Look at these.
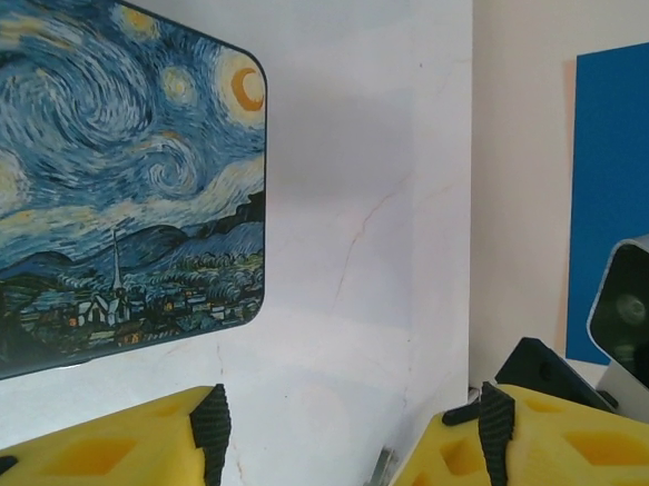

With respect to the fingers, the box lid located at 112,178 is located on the left.
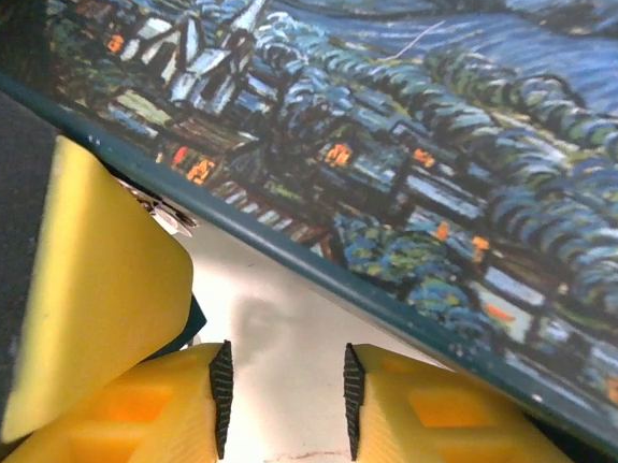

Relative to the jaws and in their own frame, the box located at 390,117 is one centimetre right, six centimetres up and one centimetre back.
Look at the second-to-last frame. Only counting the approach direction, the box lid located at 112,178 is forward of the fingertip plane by eight centimetres.
